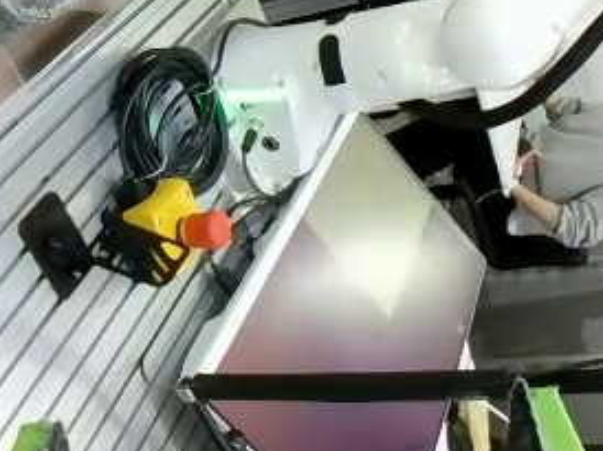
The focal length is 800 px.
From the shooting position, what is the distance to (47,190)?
2.255ft

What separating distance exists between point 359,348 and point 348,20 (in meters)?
0.404

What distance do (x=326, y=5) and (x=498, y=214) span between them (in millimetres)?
1070

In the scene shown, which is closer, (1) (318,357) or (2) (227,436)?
(2) (227,436)

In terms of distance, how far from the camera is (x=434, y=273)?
3.933ft

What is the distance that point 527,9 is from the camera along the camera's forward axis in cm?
75.8

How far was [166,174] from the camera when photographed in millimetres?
814

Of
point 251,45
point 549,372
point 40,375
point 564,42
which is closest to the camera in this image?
point 549,372

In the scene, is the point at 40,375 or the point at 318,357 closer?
the point at 40,375

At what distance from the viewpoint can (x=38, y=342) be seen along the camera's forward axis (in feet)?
2.169

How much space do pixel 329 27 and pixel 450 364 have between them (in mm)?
538

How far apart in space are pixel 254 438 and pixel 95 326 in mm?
204

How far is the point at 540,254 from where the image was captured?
2919 mm

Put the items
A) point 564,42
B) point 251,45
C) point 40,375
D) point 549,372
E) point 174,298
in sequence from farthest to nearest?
point 251,45, point 174,298, point 564,42, point 40,375, point 549,372

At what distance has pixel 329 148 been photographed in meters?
1.086

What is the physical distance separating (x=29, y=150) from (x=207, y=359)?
0.280m

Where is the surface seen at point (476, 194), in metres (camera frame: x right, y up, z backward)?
(0.596, 0.104, -2.668)

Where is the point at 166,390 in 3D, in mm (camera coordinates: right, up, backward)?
(-140, -172, -809)

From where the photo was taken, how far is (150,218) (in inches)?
29.13

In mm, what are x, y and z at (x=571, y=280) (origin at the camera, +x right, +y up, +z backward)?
(1312, -268, -3727)

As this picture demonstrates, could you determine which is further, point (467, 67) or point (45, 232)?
point (467, 67)

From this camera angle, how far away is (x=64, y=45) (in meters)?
0.512

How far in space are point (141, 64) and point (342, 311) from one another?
15.86 inches
